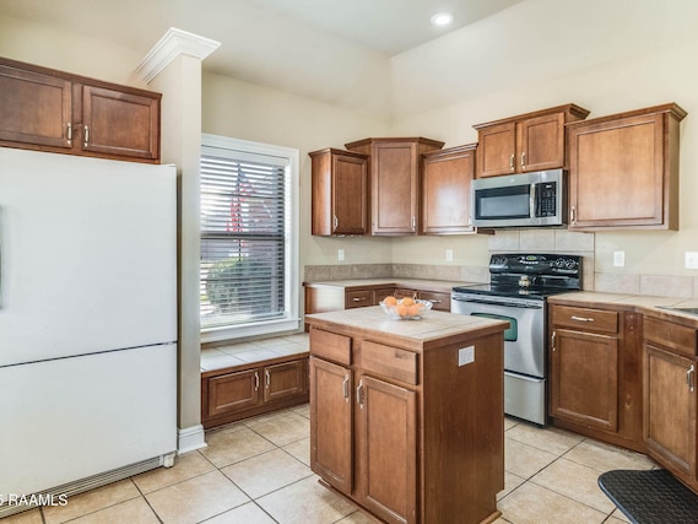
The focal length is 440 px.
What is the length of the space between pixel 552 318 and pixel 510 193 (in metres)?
1.10

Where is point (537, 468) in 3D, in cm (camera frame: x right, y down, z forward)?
(114, 125, 264)

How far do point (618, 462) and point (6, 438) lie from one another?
3.43 meters

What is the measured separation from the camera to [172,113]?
2898mm

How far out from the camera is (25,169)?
7.16 feet

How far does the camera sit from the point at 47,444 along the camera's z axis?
7.40 ft

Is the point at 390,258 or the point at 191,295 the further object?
the point at 390,258

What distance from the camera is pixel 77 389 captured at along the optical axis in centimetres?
233

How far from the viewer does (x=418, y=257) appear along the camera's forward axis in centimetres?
494

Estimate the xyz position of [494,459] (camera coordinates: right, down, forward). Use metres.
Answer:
(0.71, 0.96, 2.11)

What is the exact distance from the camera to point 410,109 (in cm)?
489

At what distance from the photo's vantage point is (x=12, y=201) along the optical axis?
7.07 ft

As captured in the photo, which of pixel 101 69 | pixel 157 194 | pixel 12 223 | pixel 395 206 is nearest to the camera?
pixel 12 223

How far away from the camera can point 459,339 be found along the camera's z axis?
1.89m

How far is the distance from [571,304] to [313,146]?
2817 millimetres

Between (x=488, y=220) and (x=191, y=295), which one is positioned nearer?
(x=191, y=295)

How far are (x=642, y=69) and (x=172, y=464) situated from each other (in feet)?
14.0

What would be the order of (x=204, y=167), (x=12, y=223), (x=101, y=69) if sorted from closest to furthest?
(x=12, y=223) → (x=101, y=69) → (x=204, y=167)

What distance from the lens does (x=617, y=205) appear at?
304 cm

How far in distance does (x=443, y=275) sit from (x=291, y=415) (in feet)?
7.12

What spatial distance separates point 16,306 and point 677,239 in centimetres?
411

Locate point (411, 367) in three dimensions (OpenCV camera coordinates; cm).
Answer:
(26, 43, 179)

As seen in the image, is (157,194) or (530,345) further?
(530,345)
